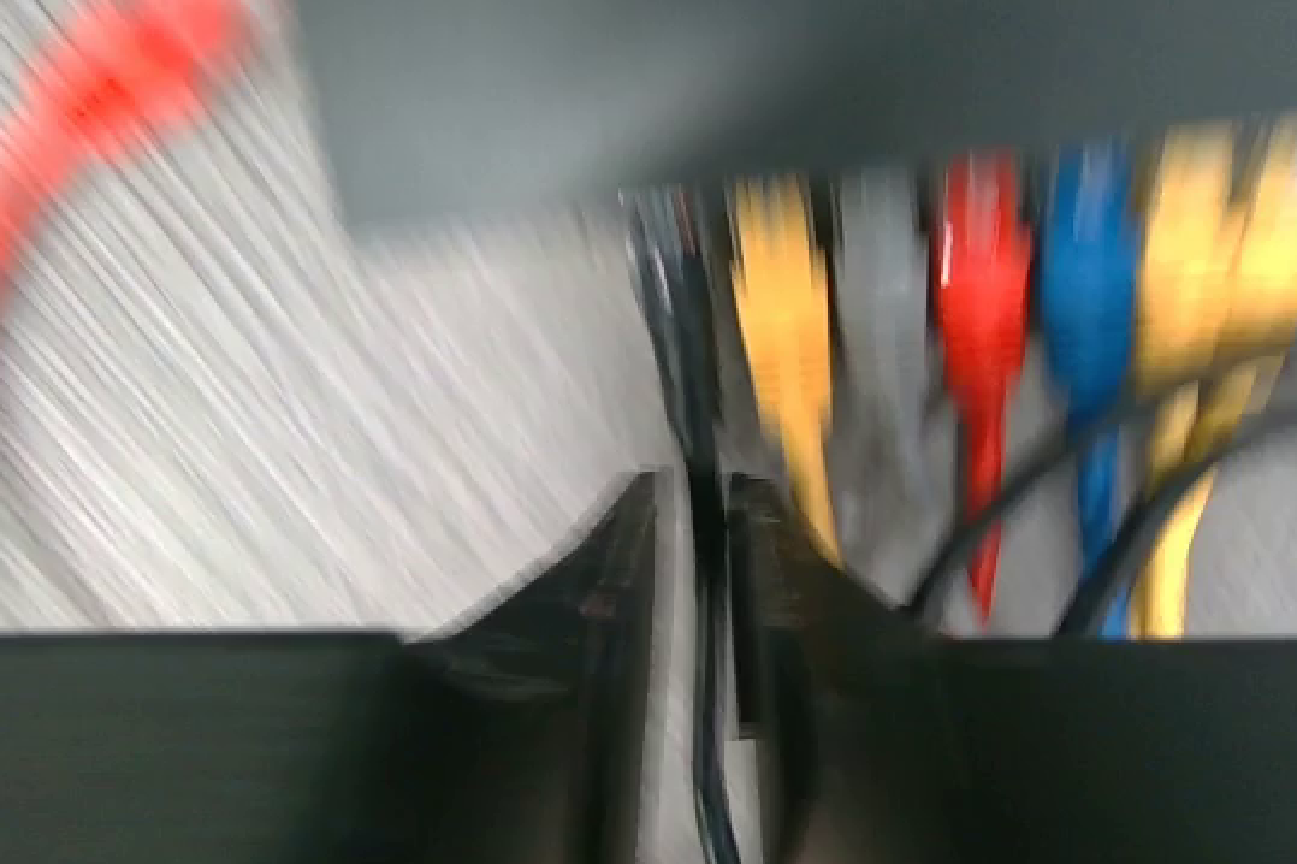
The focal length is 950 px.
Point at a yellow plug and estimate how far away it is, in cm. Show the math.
Location: (778, 265)
Endpoints: (751, 374), (828, 369)
Span in the image = sqrt((828 - 751)^2 + (374 - 369)^2) = 77 px
True span ≈ 1.1 cm
Depth = focal length * true span / span in the image = 950 * 1.1 / 77 = 13.6 cm
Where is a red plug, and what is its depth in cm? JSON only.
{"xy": [982, 253], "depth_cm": 13.1}
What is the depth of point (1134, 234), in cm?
12.9
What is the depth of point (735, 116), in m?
0.12
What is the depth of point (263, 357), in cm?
15.9
